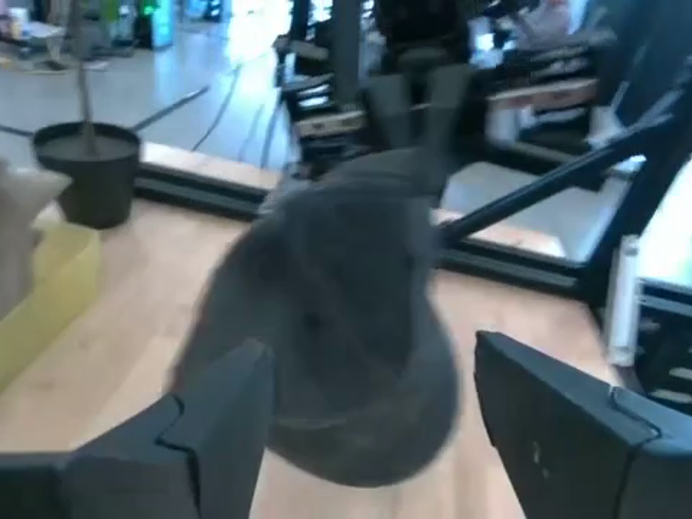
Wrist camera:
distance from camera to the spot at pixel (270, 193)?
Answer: 67.9 centimetres
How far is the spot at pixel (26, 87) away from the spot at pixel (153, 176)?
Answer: 342.9 centimetres
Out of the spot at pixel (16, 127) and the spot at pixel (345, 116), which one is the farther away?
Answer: the spot at pixel (16, 127)
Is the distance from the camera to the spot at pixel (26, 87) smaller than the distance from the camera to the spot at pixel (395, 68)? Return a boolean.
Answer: false
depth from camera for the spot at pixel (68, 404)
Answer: 35.8 centimetres
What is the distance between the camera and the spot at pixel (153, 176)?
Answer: 66.3 centimetres
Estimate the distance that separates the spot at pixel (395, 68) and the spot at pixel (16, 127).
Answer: 316.3 centimetres
